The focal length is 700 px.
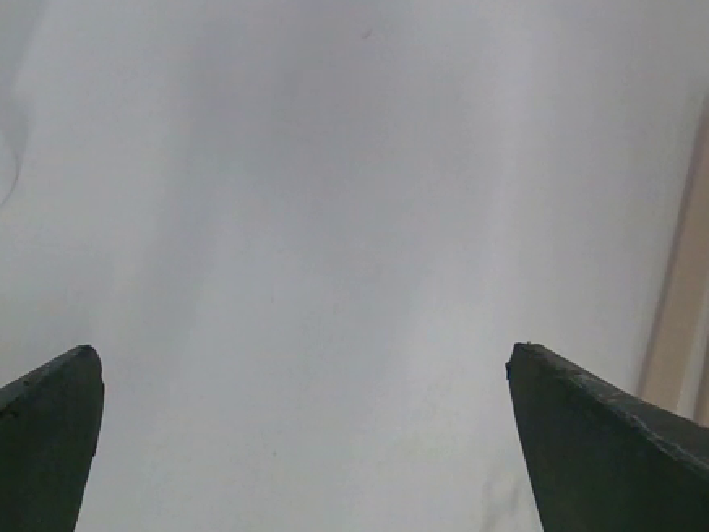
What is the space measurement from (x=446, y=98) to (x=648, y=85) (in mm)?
123

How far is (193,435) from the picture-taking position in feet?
0.92

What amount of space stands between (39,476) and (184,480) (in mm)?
168

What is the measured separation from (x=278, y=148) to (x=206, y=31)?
0.279ft

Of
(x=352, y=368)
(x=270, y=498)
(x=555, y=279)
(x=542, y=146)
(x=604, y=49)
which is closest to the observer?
(x=270, y=498)

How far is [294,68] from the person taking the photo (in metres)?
0.38

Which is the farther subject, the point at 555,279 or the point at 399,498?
the point at 555,279

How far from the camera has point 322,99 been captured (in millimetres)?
368

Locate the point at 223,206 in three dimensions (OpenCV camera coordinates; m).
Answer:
(-0.063, -0.028, 0.329)

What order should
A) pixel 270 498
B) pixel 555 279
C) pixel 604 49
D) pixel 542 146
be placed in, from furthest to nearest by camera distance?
pixel 604 49, pixel 542 146, pixel 555 279, pixel 270 498

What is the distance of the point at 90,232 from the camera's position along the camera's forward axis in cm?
31.2

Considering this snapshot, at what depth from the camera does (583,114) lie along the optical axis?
1.291ft

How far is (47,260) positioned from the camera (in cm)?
30.2

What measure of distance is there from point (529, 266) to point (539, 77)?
0.12m

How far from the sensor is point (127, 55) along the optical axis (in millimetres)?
360

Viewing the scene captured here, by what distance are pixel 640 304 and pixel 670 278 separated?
24 millimetres

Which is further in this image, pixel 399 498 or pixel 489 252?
pixel 489 252

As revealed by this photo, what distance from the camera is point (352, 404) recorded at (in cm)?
29.6

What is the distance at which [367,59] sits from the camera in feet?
1.27

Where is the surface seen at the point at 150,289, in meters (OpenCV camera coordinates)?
(-0.091, 0.010, 0.304)

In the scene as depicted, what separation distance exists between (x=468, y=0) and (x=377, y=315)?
0.703 feet

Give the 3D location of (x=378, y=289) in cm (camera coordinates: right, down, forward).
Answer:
(1.1, 1.1, 32.4)

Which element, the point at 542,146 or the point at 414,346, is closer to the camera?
the point at 414,346
